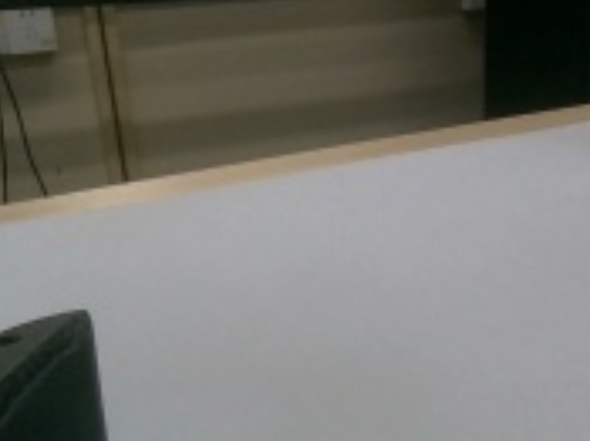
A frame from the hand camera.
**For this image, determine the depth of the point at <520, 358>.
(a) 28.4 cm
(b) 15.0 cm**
(a)

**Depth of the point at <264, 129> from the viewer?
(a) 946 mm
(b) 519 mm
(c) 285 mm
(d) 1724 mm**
(d)

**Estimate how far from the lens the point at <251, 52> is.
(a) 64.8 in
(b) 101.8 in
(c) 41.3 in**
(a)

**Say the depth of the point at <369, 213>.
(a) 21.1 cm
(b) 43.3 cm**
(b)

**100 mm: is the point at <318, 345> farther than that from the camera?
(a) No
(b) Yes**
(b)

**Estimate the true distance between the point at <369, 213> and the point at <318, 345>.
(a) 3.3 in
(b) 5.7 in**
(b)

